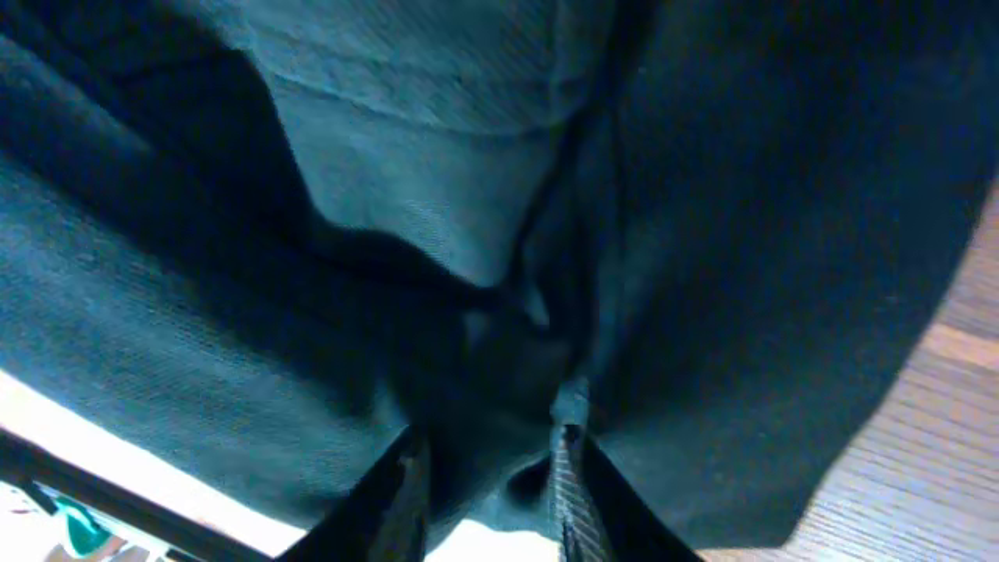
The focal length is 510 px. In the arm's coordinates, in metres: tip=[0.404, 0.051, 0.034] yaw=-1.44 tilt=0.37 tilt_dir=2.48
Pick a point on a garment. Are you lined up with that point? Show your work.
Garment: at (678, 216)
Where the gripper would land: (523, 370)
Offset right in the image: about 0.025 m
Offset up in the image: about 0.038 m
Image right, in the arm's axes = (cos(yaw), sin(yaw)) = (cos(-1.44), sin(-1.44)) = (0.130, -0.991)
Image up, in the arm's axes = (-sin(yaw), cos(yaw)) = (0.991, 0.130)
Move = offset right * image right + offset up * image up = 0.025 * (0.130, -0.991) + 0.038 * (0.991, 0.130) = (0.041, -0.020) m
Target = tip + move = (0.404, 0.051) + (0.041, -0.020) = (0.445, 0.031) m
Length of the move = sqrt(0.041^2 + (-0.020)^2) = 0.046 m
Lined up (within 0.02 m)? 0.046 >= 0.02, so no
